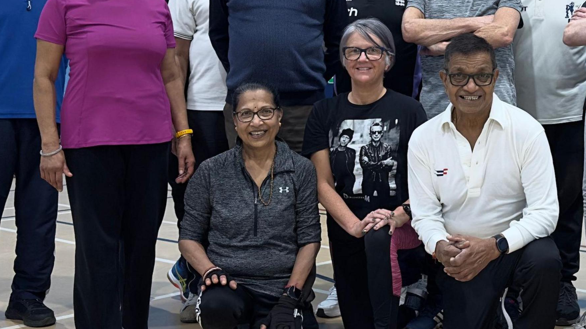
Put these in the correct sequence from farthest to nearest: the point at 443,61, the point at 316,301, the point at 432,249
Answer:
the point at 316,301
the point at 443,61
the point at 432,249

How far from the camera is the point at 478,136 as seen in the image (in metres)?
3.09

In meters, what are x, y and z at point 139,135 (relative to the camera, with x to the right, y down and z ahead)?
(-0.50, -0.10, 3.25)

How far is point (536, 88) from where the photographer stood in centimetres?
368

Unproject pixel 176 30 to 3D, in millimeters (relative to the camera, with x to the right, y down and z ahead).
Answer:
(-486, -564, 4048)

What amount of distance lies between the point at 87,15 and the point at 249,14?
0.65 metres

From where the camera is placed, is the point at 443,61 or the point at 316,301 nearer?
the point at 443,61

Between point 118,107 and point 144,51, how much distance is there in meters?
0.21

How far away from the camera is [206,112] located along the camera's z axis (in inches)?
158

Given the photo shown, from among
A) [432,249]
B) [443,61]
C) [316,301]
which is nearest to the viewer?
[432,249]

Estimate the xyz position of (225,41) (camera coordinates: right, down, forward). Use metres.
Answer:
(-0.27, -0.49, 3.81)

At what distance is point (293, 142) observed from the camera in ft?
12.1

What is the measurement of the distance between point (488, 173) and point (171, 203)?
4.80m

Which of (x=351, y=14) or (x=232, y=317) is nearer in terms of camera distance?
(x=232, y=317)

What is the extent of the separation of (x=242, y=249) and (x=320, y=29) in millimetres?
914

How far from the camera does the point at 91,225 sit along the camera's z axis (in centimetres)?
323

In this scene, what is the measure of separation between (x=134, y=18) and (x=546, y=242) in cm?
155

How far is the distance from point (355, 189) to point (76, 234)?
0.95m

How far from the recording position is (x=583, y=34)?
3381 millimetres

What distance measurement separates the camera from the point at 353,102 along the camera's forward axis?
3417 millimetres

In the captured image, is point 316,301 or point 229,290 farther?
point 316,301

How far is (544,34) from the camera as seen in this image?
3648mm

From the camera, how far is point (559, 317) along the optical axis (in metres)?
3.81
